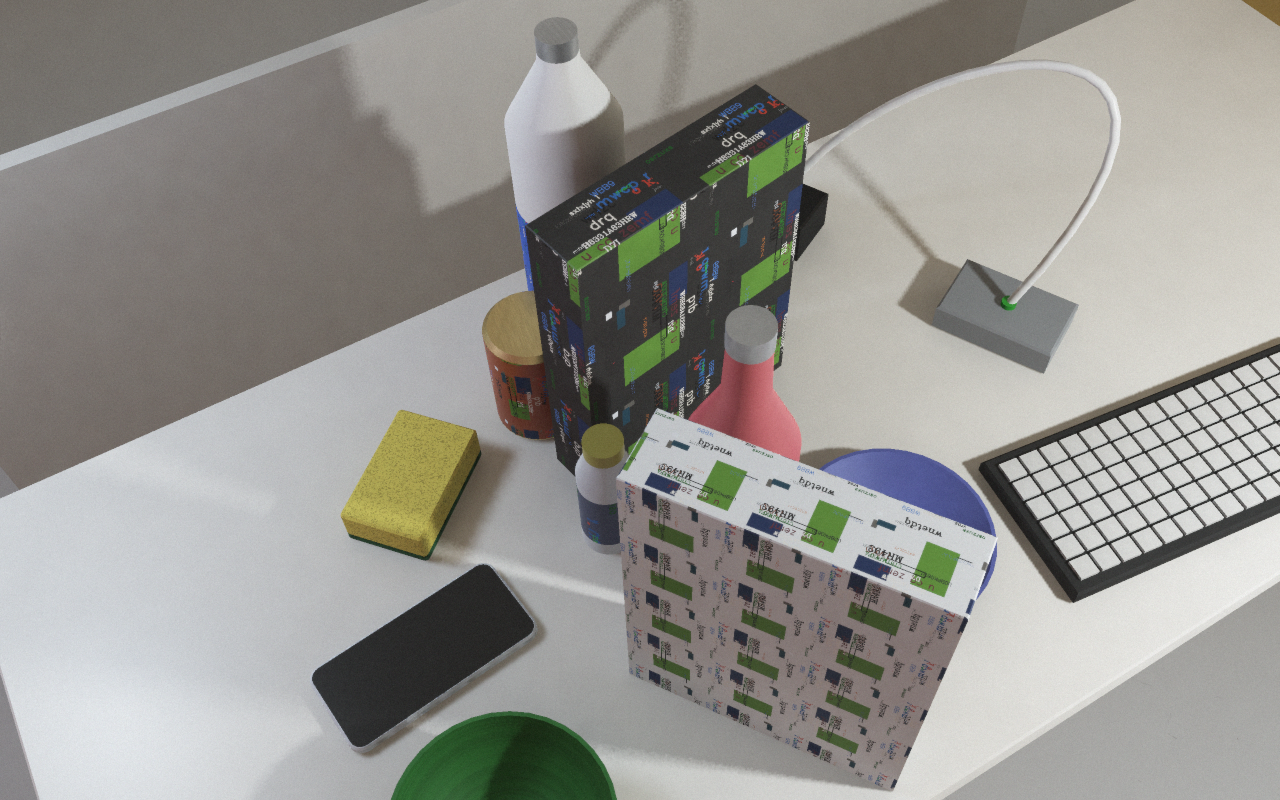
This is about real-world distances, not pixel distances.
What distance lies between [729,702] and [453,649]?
0.21 m

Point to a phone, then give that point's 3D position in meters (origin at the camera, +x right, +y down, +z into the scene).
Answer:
(422, 657), at (-0.159, 0.188, 0.897)

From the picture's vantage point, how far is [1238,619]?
157.9cm

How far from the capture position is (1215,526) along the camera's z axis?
94.0cm

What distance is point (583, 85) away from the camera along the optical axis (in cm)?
86.2

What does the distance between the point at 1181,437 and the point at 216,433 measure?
2.601 ft

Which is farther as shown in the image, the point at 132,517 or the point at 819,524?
the point at 132,517

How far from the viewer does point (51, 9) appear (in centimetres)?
238.9

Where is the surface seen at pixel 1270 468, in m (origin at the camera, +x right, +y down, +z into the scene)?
(0.497, 0.054, 0.966)

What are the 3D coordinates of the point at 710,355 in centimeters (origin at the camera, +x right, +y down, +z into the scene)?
(5.5, -3.5, 95.4)

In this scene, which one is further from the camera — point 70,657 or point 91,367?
point 91,367

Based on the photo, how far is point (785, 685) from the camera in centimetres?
78.6

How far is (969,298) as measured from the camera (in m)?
1.06

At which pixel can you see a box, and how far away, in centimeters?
(790,594), 68.9 centimeters

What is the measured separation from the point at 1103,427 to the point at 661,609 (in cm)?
43.2

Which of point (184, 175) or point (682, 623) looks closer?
point (682, 623)

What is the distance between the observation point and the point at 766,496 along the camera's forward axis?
2.197ft

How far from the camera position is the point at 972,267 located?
1083 millimetres

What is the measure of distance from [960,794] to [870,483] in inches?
25.86
